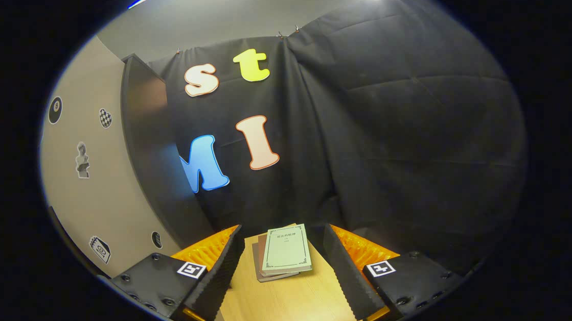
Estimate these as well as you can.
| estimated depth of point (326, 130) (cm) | 74 |
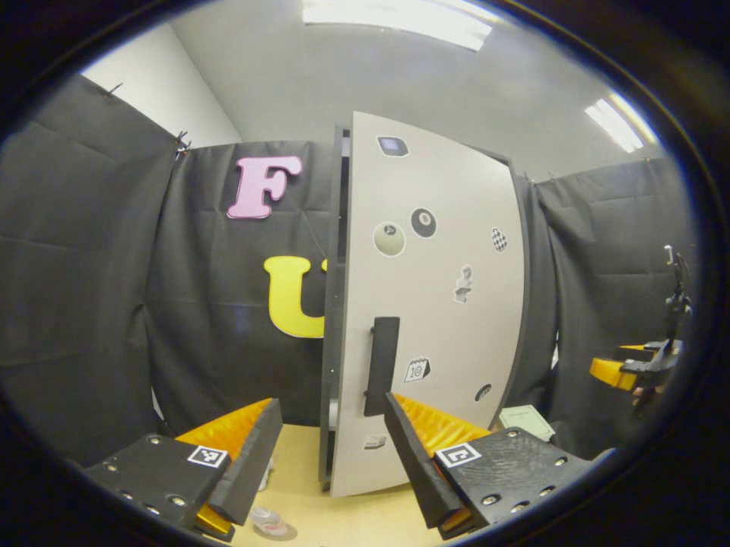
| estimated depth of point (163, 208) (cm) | 74 |
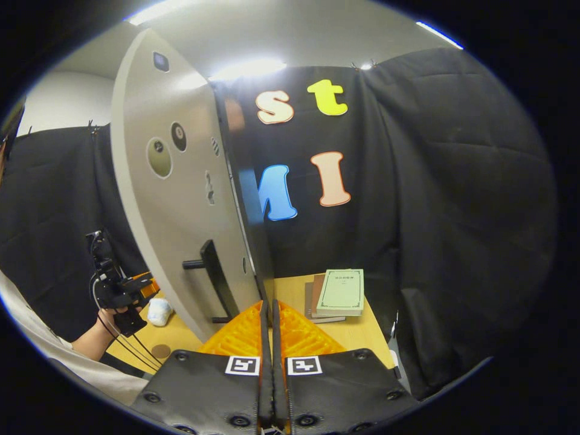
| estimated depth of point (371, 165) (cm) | 89 |
